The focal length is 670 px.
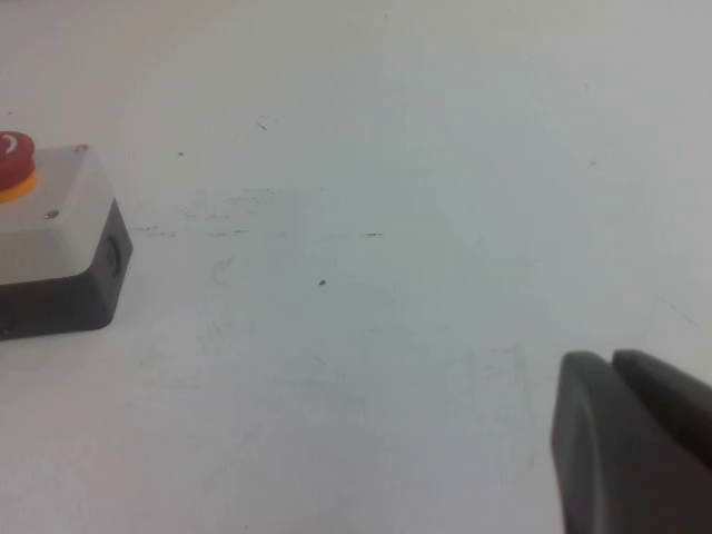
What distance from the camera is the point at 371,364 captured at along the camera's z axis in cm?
29.5

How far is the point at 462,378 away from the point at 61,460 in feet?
0.55

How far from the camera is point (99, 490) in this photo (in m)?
0.26

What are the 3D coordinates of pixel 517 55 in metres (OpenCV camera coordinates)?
(0.128, -0.165, 0.508)

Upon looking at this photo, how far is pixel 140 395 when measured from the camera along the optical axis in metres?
0.30

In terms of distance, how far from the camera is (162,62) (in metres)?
0.56

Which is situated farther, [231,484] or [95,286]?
[95,286]

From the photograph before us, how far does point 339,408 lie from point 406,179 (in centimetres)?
17.0

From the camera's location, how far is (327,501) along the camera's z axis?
247 mm

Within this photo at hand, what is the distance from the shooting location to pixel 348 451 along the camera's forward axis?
0.26 meters

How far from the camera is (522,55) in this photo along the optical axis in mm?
507

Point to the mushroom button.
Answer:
(13, 161)

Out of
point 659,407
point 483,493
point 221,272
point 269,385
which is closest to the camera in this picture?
point 659,407

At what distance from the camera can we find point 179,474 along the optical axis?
26.4cm

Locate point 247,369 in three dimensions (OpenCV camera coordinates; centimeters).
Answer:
(-4.4, 4.3, 30.0)

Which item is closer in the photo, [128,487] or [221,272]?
[128,487]

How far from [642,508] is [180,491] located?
226 millimetres
